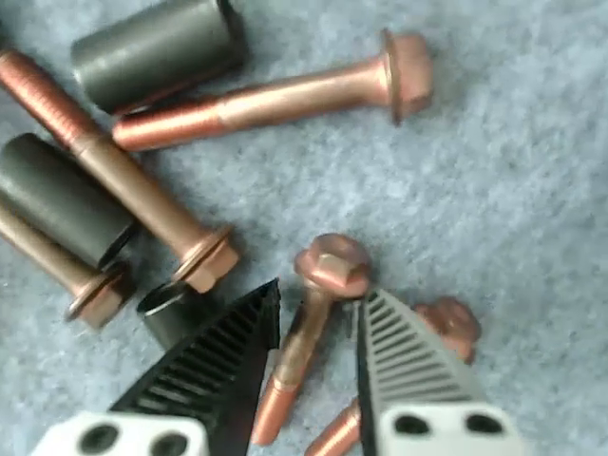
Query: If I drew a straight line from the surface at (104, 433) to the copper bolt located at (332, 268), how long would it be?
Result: Approx. 56 mm
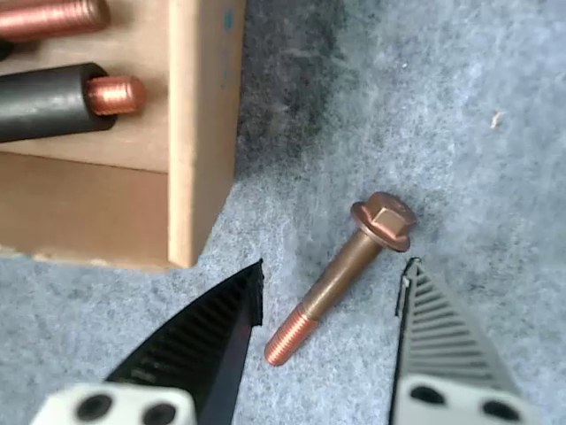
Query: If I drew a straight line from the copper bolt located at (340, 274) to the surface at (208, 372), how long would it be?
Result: Approx. 55 mm
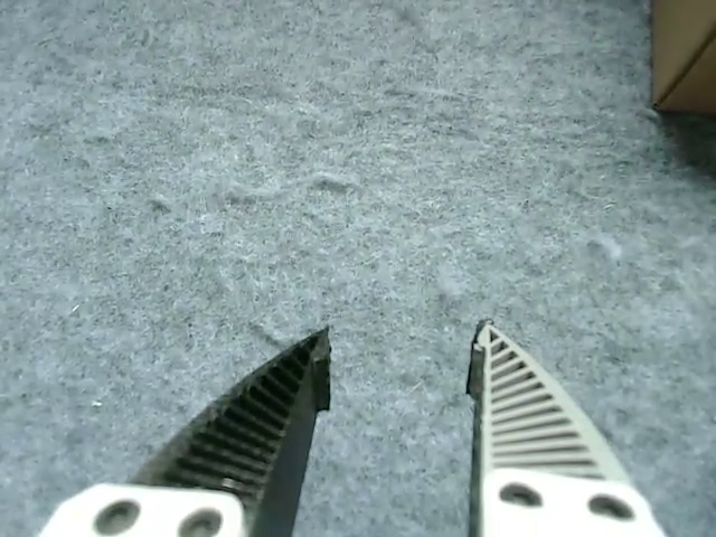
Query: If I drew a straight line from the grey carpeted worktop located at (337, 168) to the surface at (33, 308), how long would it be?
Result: Approx. 122 mm
